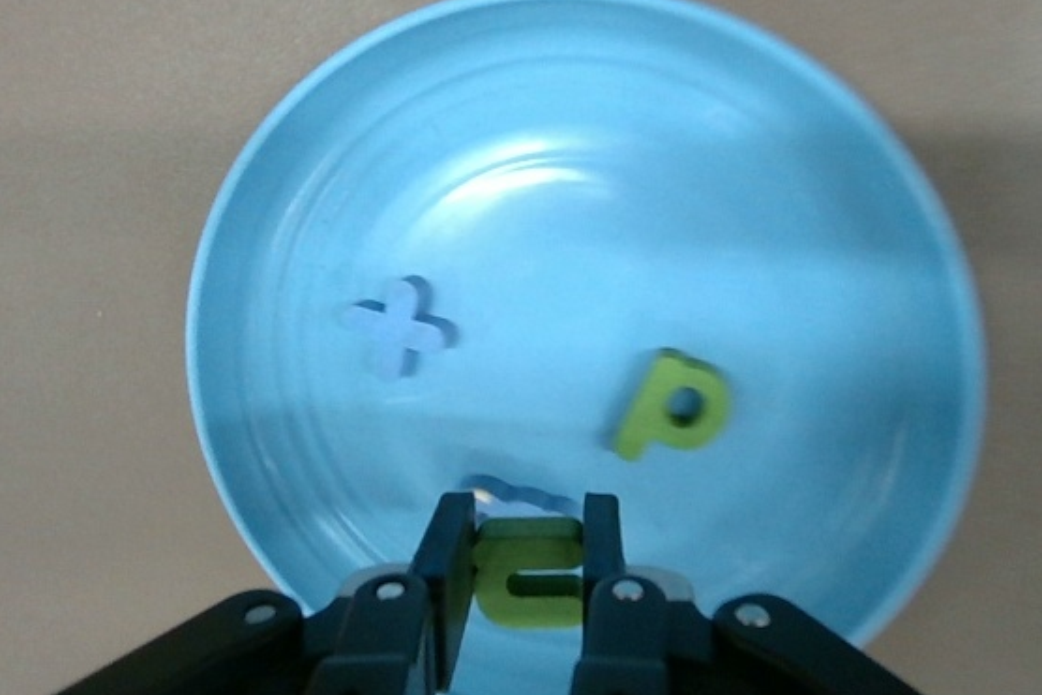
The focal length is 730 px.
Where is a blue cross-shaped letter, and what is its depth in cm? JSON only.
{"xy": [403, 330], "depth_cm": 20.3}
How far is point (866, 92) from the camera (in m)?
0.181
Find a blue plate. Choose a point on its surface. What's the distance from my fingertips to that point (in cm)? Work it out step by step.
Where the fingertips would meet: pixel (526, 563), depth ≈ 16.4 cm
Blue plate: pixel (585, 113), depth ≈ 18.6 cm
Ahead = object depth - fingertip depth = 18.6 - 16.4 = 2.2 cm
Right of the fingertips ≈ 1.4 cm
Down from the fingertips ≈ -10.7 cm
Total distance = sqrt(ahead^2 + right^2 + down^2) = sqrt(2.2^2 + 1.4^2 + (-10.7)^2) = 11.0 cm
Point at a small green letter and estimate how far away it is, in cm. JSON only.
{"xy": [529, 572], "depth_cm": 15.2}
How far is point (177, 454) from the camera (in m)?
0.232
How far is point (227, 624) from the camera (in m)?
0.107
